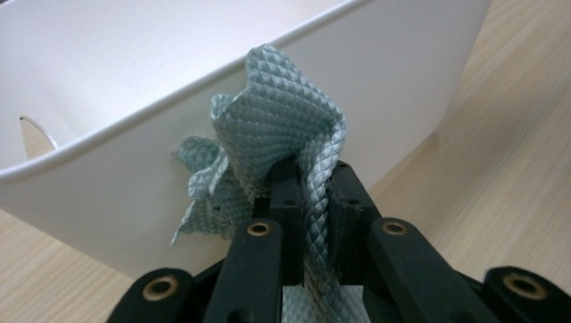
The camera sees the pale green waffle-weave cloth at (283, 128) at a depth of 0.09 metres.
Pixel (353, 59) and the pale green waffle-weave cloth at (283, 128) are 0.05 metres apart.
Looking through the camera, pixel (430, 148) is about 0.23 metres away.
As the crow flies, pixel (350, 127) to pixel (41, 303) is 0.25 metres.
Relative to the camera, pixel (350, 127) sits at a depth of 0.16 metres.
